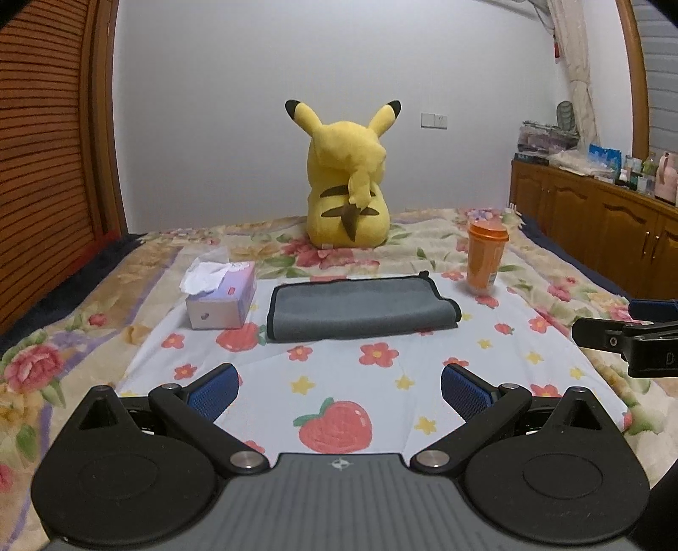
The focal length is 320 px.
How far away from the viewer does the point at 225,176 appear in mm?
1654

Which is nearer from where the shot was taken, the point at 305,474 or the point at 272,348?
the point at 305,474

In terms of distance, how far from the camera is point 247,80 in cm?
141.4

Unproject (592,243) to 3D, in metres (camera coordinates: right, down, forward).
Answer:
(1.239, -0.250, 1.190)

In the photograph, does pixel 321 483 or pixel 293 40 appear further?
pixel 293 40

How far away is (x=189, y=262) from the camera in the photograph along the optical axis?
0.77 meters

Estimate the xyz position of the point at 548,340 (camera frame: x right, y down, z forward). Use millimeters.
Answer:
(338, 76, 435)

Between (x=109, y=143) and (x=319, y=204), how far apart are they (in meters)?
1.58

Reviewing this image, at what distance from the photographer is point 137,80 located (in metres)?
1.27

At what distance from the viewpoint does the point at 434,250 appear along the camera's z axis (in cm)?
83.3

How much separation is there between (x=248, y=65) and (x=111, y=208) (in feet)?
3.79

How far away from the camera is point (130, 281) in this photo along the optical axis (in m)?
0.63

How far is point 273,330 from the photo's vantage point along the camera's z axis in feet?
1.46

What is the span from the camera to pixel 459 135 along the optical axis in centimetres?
168.4

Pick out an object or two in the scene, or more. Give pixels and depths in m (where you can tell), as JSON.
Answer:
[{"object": "white fruit-print cloth", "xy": [339, 381], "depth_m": 0.380}, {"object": "slatted wooden panel", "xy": [46, 160]}, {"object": "wooden cabinet", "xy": [601, 229], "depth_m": 1.102}, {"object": "orange cup", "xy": [485, 258], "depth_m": 0.543}, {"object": "grey towel", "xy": [361, 309], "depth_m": 0.510}, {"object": "yellow plush toy", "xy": [347, 186], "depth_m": 0.806}]

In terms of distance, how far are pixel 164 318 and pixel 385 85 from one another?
1.69m

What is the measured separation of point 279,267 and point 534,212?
166.7cm

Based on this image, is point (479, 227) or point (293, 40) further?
point (293, 40)
